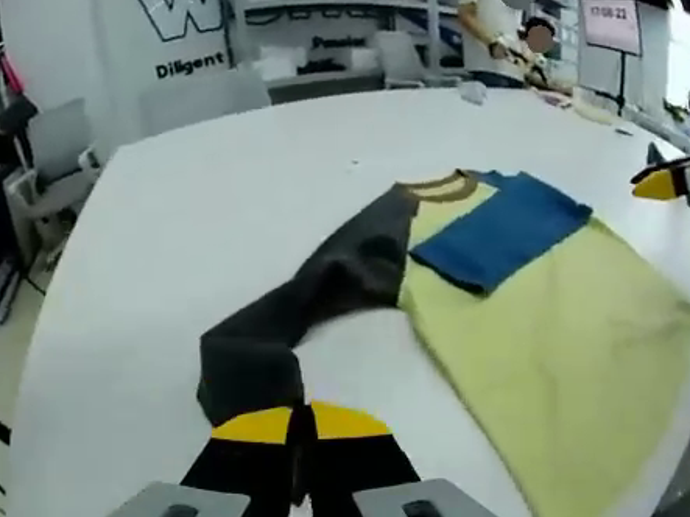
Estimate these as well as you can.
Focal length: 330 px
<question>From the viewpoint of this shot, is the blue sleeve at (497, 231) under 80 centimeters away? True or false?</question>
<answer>True</answer>
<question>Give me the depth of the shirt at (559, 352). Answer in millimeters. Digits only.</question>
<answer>225</answer>
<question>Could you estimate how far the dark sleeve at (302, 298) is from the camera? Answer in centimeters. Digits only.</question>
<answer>25.7</answer>
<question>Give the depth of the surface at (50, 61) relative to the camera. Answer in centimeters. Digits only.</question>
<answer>120.6</answer>
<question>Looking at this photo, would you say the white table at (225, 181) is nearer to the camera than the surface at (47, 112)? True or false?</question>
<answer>True</answer>
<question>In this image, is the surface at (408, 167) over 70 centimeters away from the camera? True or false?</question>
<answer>False</answer>
